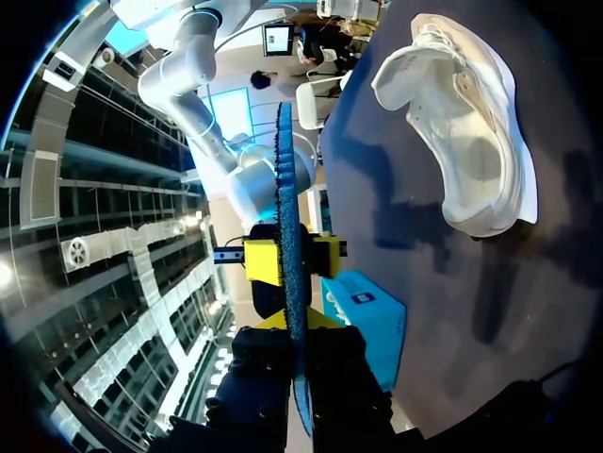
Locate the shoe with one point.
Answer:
(461, 132)

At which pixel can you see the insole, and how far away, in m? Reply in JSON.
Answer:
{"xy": [285, 189], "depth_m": 0.076}

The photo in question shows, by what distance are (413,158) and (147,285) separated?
524.4 cm

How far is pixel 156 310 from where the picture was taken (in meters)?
3.675

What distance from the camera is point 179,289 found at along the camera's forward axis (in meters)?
4.724

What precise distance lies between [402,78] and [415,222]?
284 mm

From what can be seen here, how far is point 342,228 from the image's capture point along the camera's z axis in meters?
0.847

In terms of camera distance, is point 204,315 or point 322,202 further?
point 204,315

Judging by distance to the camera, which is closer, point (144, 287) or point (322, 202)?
point (322, 202)

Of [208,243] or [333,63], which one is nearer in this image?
[333,63]

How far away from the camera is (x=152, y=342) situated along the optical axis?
132.22 inches

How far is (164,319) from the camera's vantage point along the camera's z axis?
385.0 cm

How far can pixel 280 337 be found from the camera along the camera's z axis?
7.8 centimetres

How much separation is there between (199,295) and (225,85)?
239.25 inches

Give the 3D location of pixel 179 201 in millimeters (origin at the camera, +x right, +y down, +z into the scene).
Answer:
(-3976, -973, 5684)

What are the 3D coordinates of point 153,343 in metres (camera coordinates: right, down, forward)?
(-3.671, 2.823, 3.363)

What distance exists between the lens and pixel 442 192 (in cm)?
25.1

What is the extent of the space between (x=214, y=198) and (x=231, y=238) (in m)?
0.546

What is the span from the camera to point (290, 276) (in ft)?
0.241
